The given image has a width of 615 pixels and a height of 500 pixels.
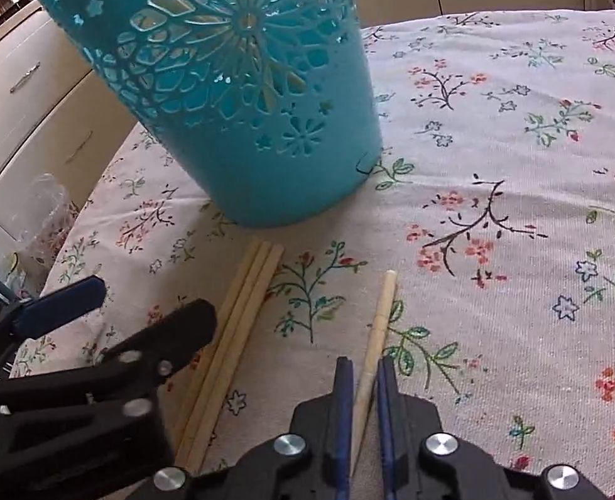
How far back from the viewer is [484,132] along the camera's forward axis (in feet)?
0.58

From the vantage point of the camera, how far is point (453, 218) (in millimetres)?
152

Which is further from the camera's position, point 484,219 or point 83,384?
point 484,219

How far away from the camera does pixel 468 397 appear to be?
108 millimetres

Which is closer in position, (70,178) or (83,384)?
(83,384)

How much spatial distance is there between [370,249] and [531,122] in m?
0.11

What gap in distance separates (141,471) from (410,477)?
0.07m

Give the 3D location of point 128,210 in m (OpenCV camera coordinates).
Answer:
(-0.133, -0.031, 0.263)

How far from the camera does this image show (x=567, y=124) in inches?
6.23

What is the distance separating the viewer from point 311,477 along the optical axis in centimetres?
7.1

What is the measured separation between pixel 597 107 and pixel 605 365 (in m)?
0.15

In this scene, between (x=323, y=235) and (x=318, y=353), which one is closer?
(x=318, y=353)

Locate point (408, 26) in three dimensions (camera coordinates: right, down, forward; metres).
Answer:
(0.077, -0.191, 0.280)

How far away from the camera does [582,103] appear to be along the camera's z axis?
163 millimetres

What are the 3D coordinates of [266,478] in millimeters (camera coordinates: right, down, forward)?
(-10, 45, 67)

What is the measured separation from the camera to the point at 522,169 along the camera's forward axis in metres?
0.15

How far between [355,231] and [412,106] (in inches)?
3.74

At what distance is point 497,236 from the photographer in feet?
0.45

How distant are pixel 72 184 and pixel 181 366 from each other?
1286 mm

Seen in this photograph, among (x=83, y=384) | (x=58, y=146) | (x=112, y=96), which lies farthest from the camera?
(x=112, y=96)

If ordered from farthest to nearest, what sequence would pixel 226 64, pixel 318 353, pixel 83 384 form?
pixel 318 353 > pixel 226 64 > pixel 83 384

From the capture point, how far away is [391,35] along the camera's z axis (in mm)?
278
